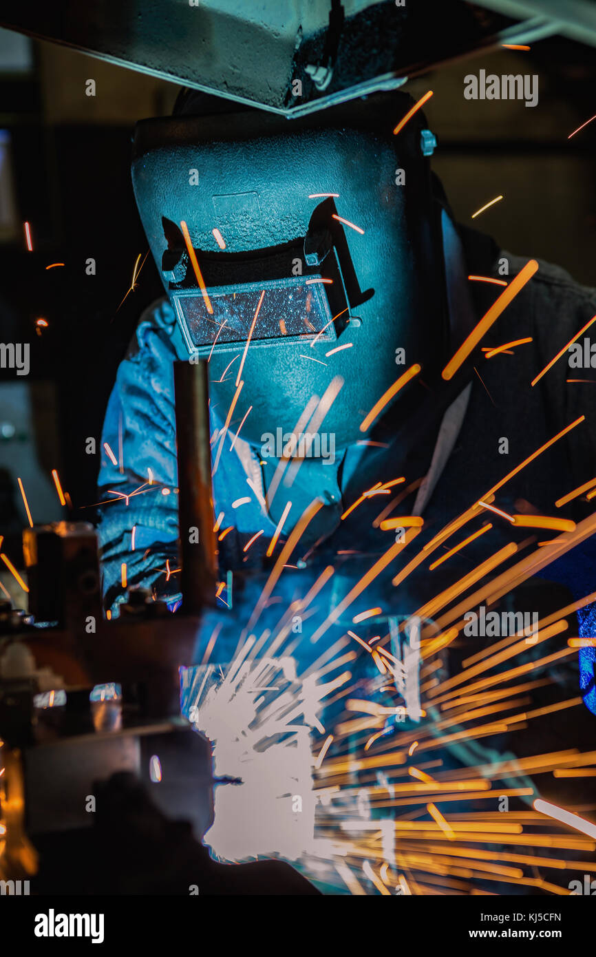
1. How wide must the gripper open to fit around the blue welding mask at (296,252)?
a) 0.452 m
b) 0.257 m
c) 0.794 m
b
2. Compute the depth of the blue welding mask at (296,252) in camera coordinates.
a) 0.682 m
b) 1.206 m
a
